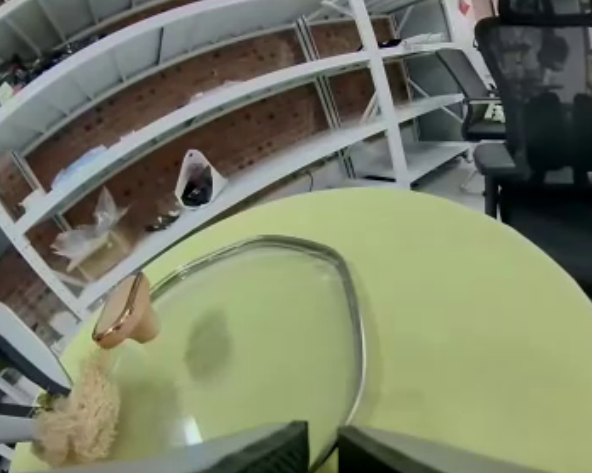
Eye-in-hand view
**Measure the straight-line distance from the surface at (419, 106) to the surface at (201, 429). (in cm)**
222 centimeters.

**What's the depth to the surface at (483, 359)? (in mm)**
98 millimeters.

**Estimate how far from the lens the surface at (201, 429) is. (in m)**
0.12 meters.

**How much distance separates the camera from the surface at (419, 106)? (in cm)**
178 centimeters.

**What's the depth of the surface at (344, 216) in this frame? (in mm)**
286 millimeters.

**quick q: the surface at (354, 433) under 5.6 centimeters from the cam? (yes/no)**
No.

